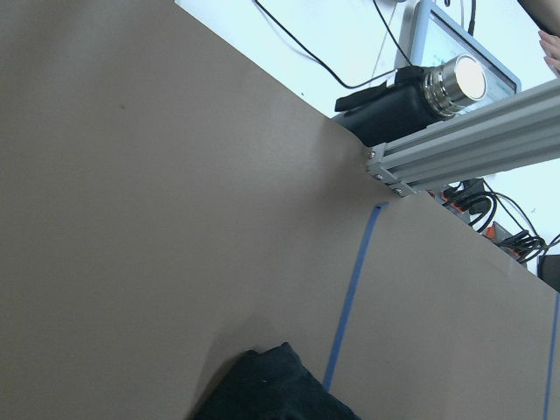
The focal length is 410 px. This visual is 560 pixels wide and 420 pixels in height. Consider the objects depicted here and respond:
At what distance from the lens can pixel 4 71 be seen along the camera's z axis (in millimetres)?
294

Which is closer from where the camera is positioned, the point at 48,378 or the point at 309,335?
the point at 48,378

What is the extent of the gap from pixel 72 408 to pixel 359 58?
1.944ft

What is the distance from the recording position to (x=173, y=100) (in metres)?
0.36

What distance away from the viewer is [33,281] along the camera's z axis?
0.28 meters

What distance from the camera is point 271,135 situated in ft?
1.34

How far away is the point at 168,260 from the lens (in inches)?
13.25

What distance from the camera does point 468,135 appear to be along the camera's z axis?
0.35 meters

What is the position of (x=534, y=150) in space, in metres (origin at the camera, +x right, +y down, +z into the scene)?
(0.214, -0.052, 0.342)

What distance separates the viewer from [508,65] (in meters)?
0.87

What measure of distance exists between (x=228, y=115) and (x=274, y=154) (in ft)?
0.19

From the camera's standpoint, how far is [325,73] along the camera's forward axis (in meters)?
0.60

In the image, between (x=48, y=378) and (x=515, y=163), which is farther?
(x=515, y=163)

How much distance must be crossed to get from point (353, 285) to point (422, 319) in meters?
0.11

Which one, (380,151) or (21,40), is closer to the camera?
(21,40)

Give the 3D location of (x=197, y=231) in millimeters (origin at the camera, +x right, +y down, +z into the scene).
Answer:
(-72, 17, 353)

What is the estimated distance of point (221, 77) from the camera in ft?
1.27

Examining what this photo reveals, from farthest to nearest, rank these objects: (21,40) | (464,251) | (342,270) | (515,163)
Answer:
(464,251) → (342,270) → (515,163) → (21,40)

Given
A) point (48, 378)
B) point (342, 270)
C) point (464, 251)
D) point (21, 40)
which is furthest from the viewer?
point (464, 251)

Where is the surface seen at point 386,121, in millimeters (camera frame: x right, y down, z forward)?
(117, -100, 449)

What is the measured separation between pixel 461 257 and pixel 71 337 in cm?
46.2

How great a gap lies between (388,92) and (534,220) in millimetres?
577
